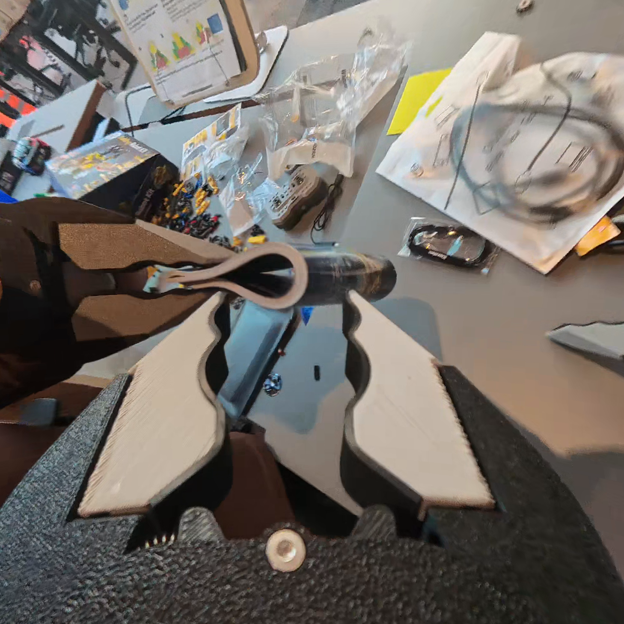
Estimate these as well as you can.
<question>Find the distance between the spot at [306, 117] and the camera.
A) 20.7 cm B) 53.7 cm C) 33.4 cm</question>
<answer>B</answer>
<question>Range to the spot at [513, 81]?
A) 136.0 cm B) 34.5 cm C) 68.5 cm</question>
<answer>B</answer>
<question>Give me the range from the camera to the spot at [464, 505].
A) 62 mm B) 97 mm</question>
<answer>A</answer>
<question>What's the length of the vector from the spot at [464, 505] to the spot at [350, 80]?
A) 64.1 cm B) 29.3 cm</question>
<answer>A</answer>
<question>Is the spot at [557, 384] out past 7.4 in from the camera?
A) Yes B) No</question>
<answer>A</answer>
